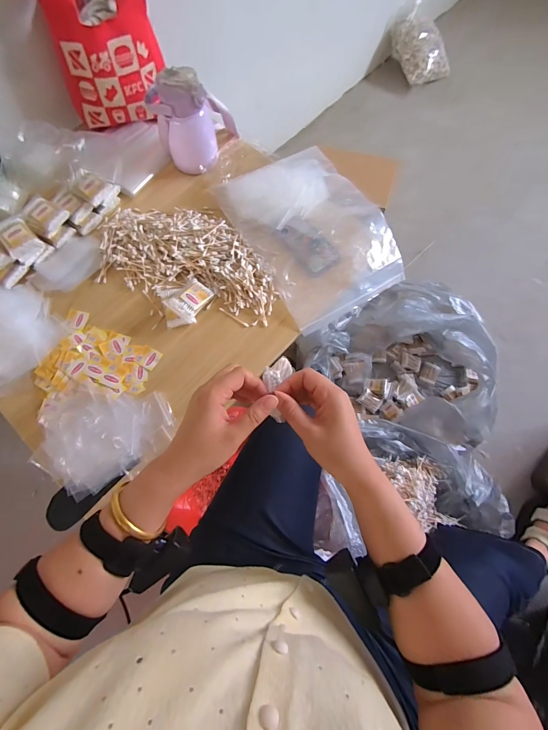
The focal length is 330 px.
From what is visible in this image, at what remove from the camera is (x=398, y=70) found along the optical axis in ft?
5.211

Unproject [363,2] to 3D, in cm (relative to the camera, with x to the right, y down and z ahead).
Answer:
(36.5, -147.9, 133.5)

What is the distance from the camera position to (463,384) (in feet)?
3.545

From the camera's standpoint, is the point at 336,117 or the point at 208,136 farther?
the point at 336,117

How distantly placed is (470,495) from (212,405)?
86.3 cm

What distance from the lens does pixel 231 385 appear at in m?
0.340

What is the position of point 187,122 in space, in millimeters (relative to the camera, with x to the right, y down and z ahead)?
(-172, -485, 652)

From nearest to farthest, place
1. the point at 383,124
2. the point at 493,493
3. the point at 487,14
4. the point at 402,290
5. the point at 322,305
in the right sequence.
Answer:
the point at 322,305 < the point at 493,493 < the point at 402,290 < the point at 383,124 < the point at 487,14

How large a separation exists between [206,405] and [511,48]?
7.999 ft

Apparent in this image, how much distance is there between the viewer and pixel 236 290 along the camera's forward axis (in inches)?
24.98

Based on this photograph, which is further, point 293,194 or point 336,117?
point 336,117

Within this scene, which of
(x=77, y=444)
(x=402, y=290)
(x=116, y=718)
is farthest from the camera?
(x=402, y=290)

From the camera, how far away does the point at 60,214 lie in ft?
2.123

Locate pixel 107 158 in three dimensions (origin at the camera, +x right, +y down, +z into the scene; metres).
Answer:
(-0.342, -0.424, 0.672)

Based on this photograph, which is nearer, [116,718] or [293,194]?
[116,718]

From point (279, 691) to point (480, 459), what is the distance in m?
1.017

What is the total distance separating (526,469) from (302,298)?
3.076 ft

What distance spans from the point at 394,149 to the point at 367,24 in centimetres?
49.8

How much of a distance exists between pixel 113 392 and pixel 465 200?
1629 millimetres

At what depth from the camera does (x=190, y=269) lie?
648 millimetres

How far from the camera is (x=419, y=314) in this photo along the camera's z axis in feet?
3.257

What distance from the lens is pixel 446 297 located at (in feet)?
3.579

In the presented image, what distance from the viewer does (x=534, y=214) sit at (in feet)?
4.275
